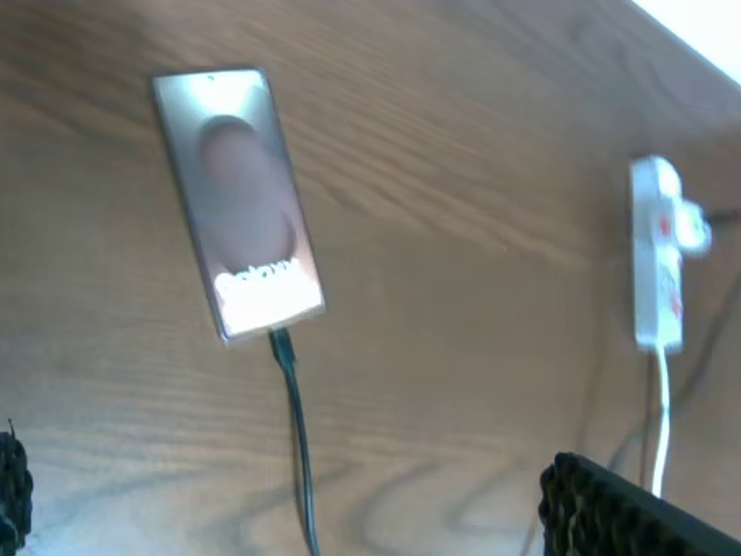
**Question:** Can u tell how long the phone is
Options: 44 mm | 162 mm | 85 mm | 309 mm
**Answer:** 162 mm

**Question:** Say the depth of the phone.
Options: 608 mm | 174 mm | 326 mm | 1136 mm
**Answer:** 326 mm

